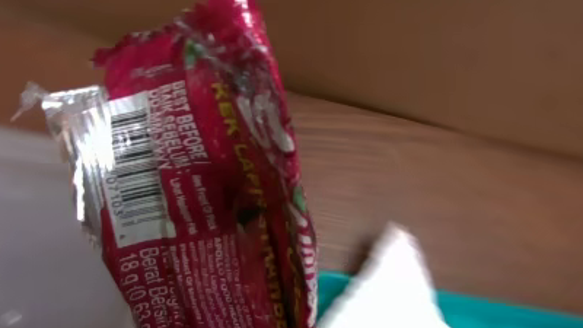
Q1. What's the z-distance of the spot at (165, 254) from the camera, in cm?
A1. Approximately 9 centimeters.

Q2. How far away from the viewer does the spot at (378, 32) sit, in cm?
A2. Approximately 31 centimeters.

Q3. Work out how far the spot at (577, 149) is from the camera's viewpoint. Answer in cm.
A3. Approximately 40 centimeters.

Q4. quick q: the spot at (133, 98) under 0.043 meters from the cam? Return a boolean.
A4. False

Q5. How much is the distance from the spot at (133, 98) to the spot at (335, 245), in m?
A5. Approximately 0.28 meters.

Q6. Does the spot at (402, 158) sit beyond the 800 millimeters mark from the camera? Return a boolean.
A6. False

